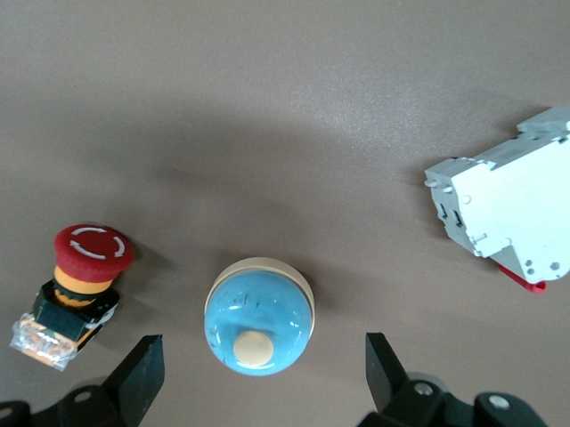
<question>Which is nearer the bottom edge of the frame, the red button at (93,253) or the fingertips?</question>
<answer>the fingertips</answer>
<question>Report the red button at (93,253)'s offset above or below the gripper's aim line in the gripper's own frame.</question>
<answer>39 mm up</answer>
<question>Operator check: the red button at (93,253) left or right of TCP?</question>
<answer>left</answer>
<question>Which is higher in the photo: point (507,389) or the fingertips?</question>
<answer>the fingertips</answer>
